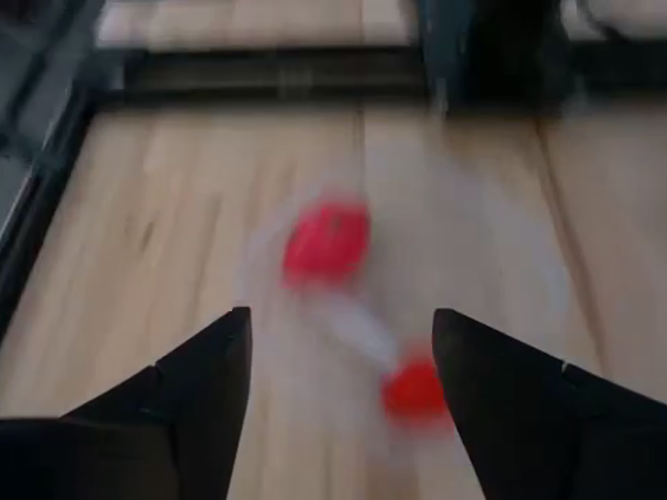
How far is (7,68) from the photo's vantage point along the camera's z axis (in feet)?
6.07

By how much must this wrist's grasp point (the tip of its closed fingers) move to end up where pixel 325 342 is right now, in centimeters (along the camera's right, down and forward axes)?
(-0.8, 4.0, 18.2)

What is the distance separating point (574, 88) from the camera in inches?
15.07

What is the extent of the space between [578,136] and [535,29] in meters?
0.09

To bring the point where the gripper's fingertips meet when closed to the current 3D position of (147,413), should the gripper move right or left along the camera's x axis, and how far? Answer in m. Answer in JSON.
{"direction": "left", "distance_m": 0.026}

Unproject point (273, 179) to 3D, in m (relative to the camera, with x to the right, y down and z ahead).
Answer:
(-0.050, -0.057, 0.364)

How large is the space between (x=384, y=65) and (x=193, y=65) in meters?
0.18

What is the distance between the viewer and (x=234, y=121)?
402 mm

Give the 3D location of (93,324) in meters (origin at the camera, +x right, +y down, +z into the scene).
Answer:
(-0.167, 0.052, 0.300)

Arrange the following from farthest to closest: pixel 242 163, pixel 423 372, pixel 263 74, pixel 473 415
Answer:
pixel 263 74, pixel 242 163, pixel 423 372, pixel 473 415

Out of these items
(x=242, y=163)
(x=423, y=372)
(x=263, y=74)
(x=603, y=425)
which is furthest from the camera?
(x=263, y=74)

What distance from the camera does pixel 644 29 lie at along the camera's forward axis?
43.1cm

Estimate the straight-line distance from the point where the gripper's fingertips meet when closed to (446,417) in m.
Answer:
0.17

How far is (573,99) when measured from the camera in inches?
15.25

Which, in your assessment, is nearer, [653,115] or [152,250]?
[152,250]

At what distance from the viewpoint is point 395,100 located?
406mm

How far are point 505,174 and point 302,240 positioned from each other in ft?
0.58

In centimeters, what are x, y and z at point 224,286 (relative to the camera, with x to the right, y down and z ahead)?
(-7.8, 2.6, 31.4)

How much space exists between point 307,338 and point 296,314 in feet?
0.06

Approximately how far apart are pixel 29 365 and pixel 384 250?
10.03 inches

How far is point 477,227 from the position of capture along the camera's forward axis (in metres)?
0.33

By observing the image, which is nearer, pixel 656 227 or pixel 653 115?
pixel 656 227

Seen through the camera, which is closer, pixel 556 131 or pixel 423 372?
pixel 423 372

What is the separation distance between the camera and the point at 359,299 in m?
0.31

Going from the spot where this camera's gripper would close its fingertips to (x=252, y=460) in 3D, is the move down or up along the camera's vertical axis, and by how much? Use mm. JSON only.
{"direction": "down", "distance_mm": 102}

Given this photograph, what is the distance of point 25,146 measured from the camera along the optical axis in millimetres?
355

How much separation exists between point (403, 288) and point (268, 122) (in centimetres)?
19.6
